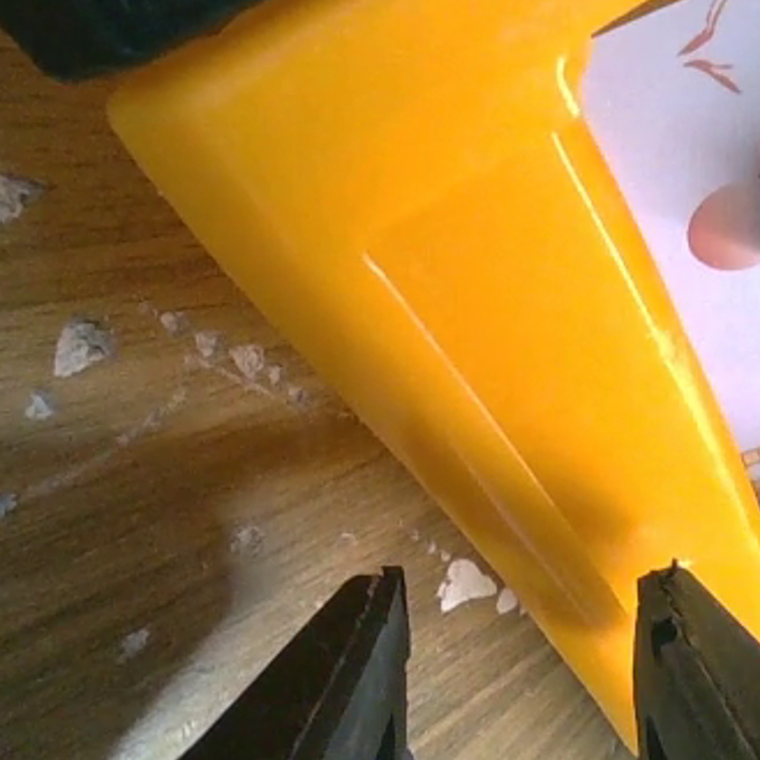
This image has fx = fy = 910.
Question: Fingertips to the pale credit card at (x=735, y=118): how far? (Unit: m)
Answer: 0.058 m in a straight line.

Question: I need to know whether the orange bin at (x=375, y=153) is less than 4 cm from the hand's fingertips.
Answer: no

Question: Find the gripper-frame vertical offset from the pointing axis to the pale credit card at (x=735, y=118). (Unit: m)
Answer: The gripper should go 0.048 m up.

